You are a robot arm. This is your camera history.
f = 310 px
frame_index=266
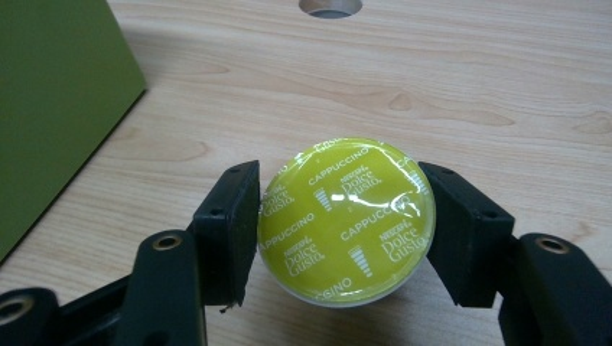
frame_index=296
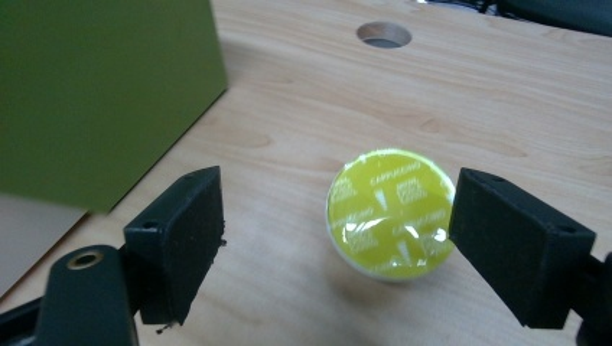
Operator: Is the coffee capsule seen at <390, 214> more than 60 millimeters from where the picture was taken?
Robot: Yes
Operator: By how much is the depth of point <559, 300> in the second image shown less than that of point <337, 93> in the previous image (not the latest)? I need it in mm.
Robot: 112 millimeters
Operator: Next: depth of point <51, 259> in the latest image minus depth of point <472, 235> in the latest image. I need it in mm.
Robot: 59 millimeters
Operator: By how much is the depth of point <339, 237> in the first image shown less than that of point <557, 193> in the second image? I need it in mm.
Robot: 95 millimeters
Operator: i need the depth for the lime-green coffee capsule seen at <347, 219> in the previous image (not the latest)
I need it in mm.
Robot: 77 millimeters
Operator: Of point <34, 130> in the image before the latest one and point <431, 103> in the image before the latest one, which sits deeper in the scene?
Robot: Point <431, 103> in the image before the latest one
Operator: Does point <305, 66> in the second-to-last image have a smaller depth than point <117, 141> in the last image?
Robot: No
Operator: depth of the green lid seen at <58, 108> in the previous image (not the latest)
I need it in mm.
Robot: 130 millimeters
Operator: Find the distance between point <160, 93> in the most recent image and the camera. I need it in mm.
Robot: 170 millimeters
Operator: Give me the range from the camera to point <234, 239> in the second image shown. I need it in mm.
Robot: 154 millimeters
